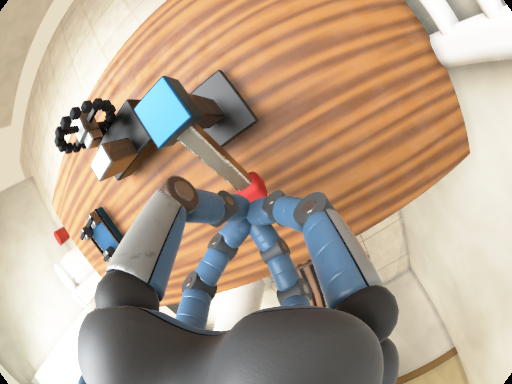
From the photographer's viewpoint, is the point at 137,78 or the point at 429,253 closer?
the point at 137,78

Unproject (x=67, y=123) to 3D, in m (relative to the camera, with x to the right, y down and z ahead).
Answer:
(-0.276, -0.100, 0.164)

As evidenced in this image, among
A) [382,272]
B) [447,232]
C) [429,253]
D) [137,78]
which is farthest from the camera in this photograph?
[382,272]

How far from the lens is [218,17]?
22.9cm

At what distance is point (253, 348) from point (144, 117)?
196 mm

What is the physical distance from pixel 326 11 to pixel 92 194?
0.715 m

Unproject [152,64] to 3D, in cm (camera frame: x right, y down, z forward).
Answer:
(-20.2, -24.9, 27.1)

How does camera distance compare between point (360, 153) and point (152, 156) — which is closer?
point (360, 153)

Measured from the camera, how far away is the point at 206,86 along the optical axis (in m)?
0.265

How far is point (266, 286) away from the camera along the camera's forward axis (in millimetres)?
1512

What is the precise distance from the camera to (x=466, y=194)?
14.04 inches

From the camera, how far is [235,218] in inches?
5.50

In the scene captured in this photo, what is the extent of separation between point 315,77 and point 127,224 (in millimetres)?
546

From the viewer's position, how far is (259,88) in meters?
0.274

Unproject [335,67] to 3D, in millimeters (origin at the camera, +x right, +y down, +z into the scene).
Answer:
(129, -202, 242)

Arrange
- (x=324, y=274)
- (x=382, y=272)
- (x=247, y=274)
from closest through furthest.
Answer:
1. (x=324, y=274)
2. (x=247, y=274)
3. (x=382, y=272)

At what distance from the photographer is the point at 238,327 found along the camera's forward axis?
0.030 metres

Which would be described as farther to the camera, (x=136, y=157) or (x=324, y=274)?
(x=136, y=157)

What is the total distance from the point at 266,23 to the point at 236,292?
147.3 centimetres

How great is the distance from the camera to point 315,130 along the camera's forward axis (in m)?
0.286

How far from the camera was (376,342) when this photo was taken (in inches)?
0.97

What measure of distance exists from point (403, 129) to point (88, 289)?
3.384m

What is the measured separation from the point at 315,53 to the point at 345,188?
0.786 ft
